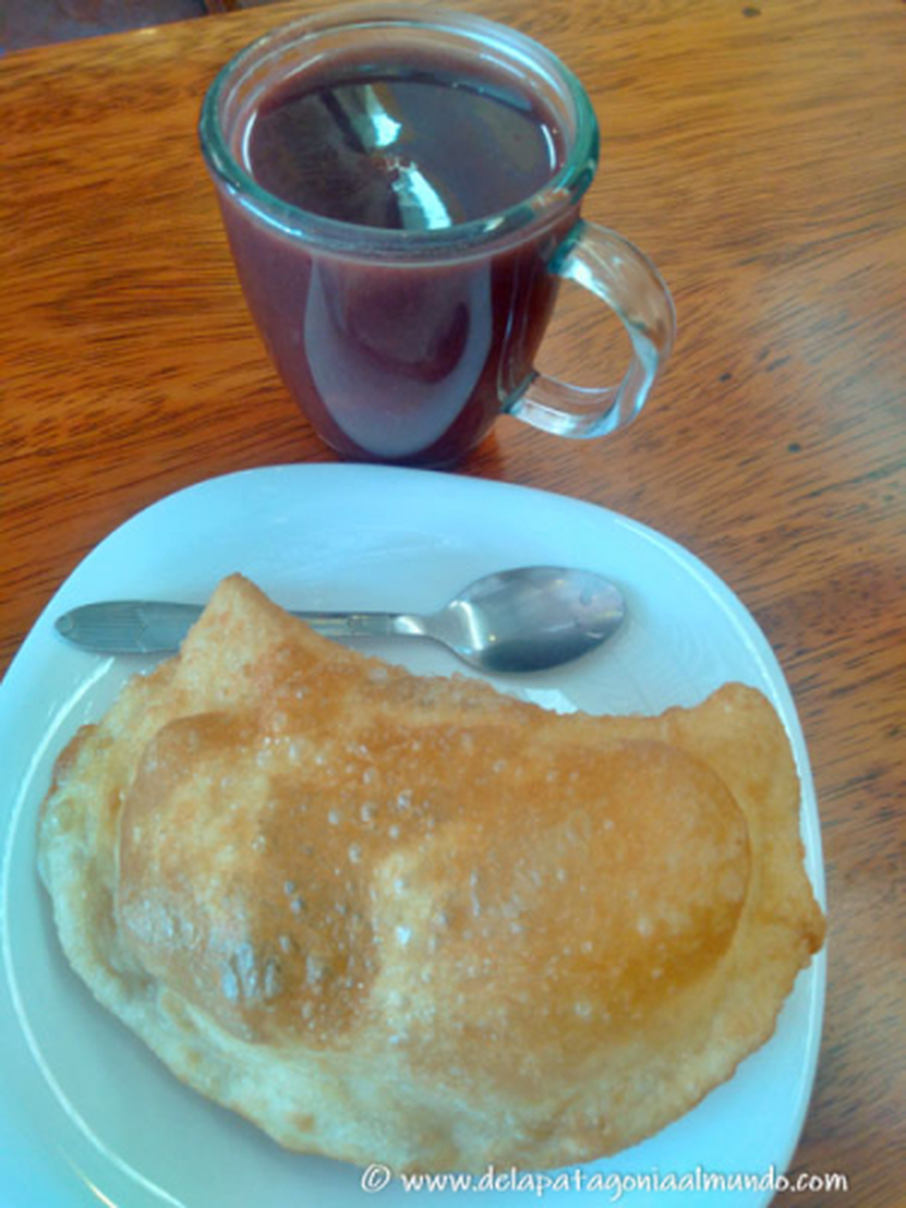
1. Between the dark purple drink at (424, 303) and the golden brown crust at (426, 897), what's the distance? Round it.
Around 14 centimetres, point to point.
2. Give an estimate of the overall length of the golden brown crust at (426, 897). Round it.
I'd say 17 centimetres.
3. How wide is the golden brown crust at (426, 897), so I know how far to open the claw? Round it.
It measures about 10 centimetres.
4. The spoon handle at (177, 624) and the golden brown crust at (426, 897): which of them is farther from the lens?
Looks like the spoon handle.
